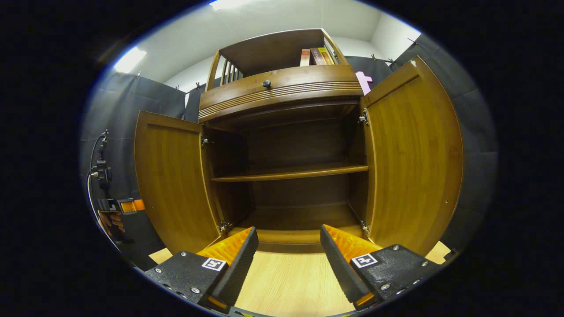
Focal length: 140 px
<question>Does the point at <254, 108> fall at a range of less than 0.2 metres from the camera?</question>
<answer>no</answer>
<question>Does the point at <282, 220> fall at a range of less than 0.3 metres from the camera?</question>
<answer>no</answer>
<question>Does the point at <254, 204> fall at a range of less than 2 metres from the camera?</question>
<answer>yes</answer>
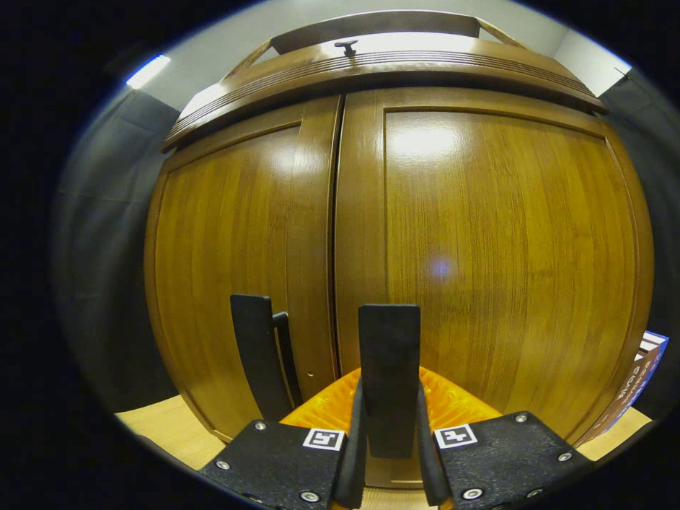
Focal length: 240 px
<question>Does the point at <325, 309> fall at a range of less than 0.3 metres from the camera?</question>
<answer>yes</answer>
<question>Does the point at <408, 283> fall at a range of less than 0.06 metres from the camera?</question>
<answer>no</answer>
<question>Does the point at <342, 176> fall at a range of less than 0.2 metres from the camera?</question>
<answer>yes</answer>
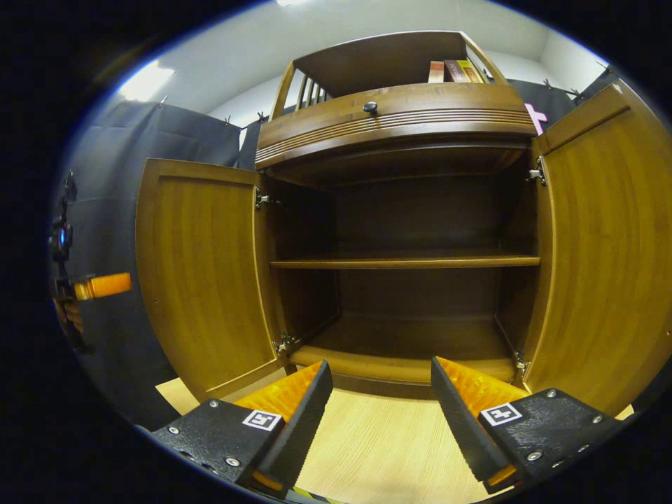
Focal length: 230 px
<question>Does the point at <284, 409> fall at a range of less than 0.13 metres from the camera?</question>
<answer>yes</answer>
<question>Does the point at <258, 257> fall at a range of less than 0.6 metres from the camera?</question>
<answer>yes</answer>
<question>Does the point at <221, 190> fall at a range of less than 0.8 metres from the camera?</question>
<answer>yes</answer>
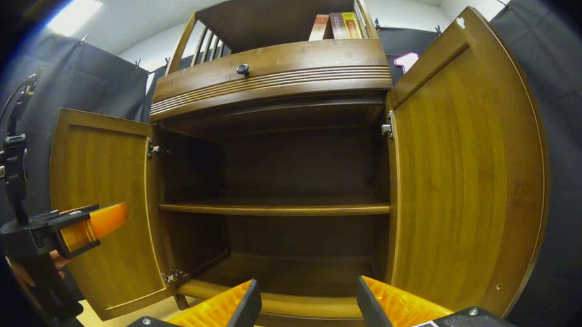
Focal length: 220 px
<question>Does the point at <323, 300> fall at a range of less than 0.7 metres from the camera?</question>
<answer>yes</answer>
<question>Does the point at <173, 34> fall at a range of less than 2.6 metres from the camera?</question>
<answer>yes</answer>
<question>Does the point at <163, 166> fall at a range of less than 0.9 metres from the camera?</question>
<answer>yes</answer>
